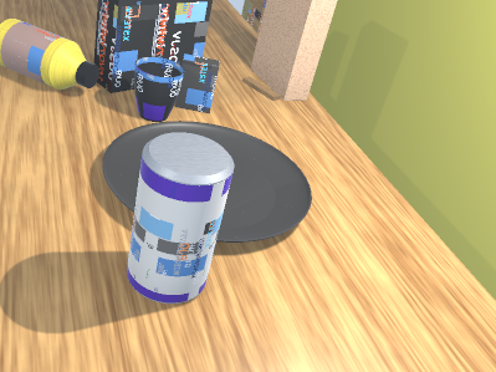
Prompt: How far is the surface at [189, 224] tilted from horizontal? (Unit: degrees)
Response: Approx. 90 deg.

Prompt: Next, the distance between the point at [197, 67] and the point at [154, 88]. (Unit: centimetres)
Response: Approx. 7.5 cm.

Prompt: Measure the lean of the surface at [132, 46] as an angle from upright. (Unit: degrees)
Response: Approx. 0 deg.

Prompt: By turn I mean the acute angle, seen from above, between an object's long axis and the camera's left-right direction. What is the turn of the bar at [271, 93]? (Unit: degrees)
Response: Approx. 47 deg.

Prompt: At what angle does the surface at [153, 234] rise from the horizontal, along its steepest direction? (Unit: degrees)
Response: Approx. 90 deg.

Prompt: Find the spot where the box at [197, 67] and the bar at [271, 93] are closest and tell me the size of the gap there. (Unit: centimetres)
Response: Approx. 10.3 cm.

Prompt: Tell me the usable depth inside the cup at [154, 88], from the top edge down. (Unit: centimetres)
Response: Approx. 6.1 cm.

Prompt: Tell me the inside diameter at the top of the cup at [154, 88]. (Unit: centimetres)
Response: Approx. 5.6 cm.

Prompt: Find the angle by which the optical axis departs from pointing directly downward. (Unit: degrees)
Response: Approx. 58 deg.

